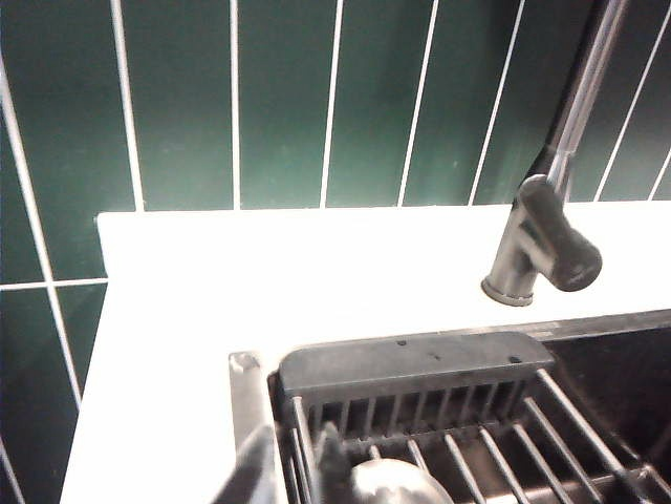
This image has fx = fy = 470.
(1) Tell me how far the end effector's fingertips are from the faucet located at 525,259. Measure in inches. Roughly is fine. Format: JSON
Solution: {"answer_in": 14}
